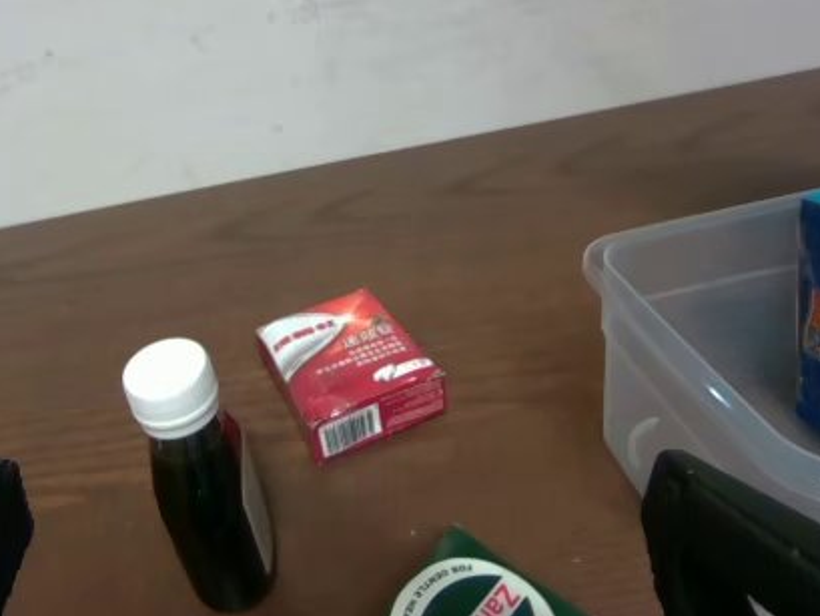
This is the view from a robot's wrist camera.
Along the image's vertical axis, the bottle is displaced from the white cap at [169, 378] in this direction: down.
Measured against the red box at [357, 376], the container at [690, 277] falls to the right in the image.
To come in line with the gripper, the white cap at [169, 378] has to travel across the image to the right.
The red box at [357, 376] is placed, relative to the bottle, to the right in this shot.
